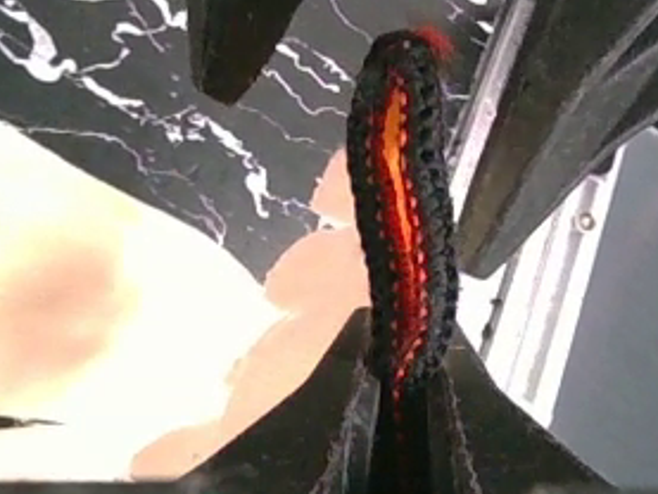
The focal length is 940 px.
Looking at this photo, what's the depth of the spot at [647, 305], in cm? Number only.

48.4

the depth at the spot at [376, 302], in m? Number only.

0.123

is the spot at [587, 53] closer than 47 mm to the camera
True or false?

false

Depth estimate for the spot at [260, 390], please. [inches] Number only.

15.2

